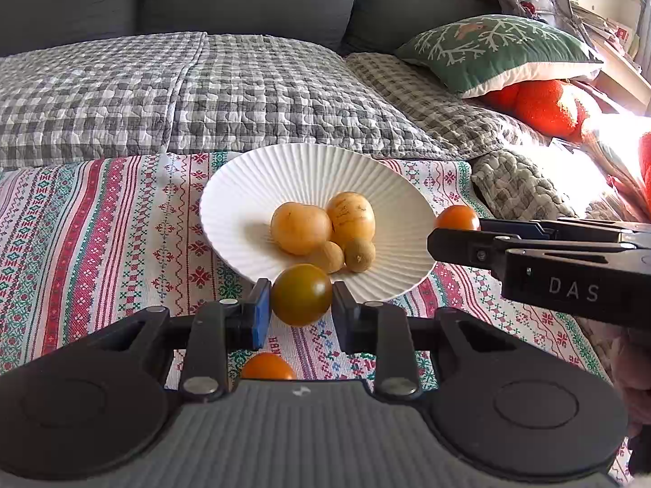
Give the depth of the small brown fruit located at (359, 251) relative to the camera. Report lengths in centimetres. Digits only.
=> 25.4
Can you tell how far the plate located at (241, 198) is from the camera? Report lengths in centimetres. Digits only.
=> 30.6
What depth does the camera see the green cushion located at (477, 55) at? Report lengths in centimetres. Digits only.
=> 48.6
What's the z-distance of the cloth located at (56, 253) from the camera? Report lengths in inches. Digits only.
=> 9.4
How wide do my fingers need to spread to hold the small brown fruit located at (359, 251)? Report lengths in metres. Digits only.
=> 0.024
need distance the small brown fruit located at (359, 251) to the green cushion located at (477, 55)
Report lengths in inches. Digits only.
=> 18.3
